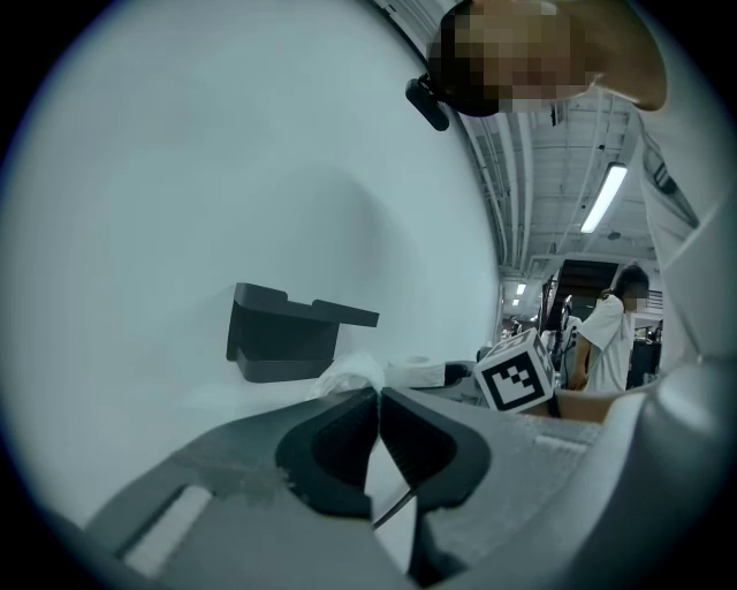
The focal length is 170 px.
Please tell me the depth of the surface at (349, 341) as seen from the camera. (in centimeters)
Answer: Maybe 32.6 centimeters.
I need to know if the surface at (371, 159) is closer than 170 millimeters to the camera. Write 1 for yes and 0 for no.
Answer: 0
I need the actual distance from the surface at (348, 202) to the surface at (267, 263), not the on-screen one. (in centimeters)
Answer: ~18.7 centimeters
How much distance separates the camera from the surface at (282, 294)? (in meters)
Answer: Maybe 0.142 meters.
